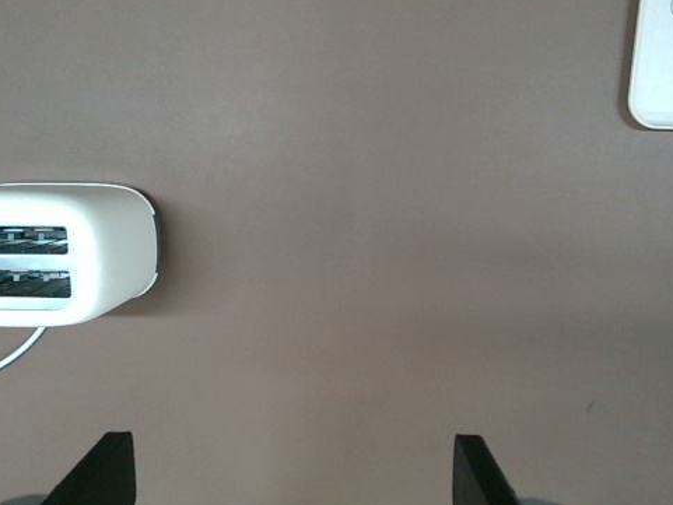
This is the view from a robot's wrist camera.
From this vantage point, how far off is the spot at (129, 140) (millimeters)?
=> 635mm
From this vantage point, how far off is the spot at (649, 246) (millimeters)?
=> 641mm
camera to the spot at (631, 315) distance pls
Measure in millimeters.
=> 653mm
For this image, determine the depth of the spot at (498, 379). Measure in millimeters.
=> 668mm
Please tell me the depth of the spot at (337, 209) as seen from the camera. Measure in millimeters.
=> 641mm
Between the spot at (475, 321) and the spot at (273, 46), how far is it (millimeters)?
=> 399mm
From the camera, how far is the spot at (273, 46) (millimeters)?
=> 617mm
